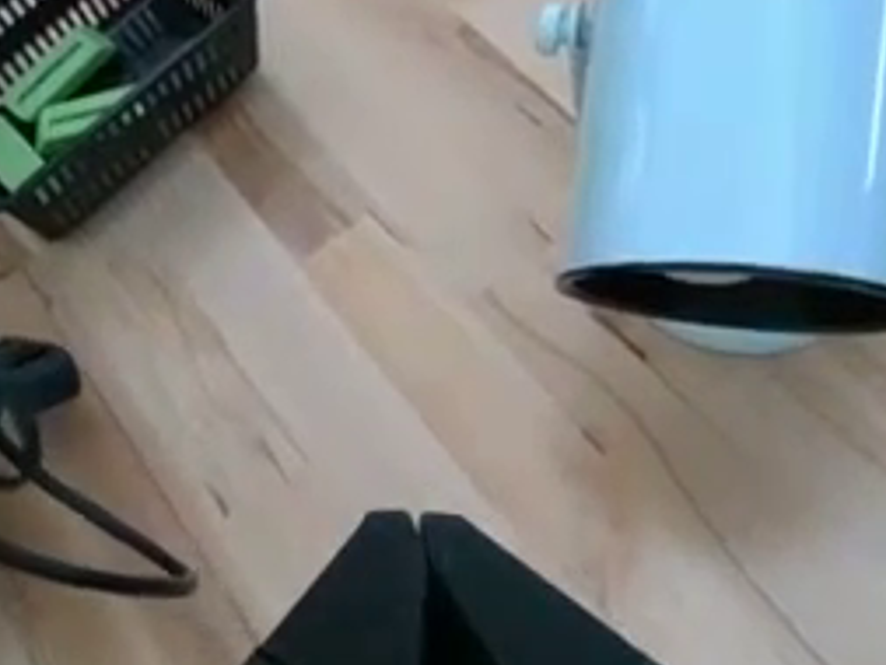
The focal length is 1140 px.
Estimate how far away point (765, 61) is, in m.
0.293
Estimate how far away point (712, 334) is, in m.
0.410
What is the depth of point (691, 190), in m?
0.299
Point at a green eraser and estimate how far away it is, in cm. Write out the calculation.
Position in the image: (78, 57)
Opposite edges: (18, 114), (99, 33)
Size in pixels = sqrt((99 - 18)**2 + (114 - 33)**2) = 115 px
Actual size ~ 5.7 cm
Depth = focal length * actual size / size in pixels = 1140 * 5.7 / 115 = 56.5 cm
